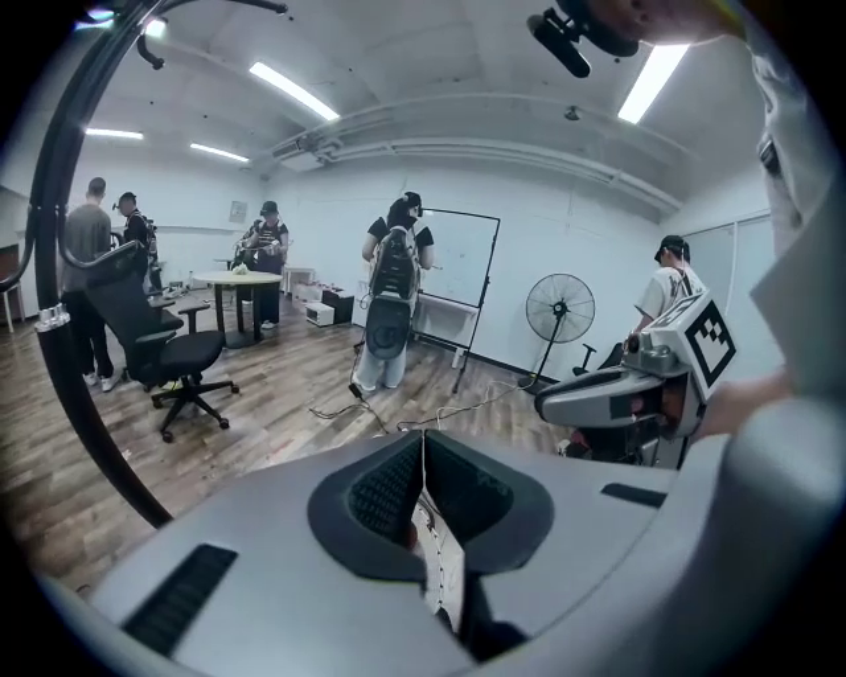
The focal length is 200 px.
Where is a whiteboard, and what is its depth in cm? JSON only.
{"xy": [458, 258], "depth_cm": 189.0}
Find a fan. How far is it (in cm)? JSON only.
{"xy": [561, 308], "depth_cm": 199.0}
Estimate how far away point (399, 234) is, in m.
1.135
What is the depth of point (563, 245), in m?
2.169
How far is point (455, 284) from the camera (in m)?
1.953
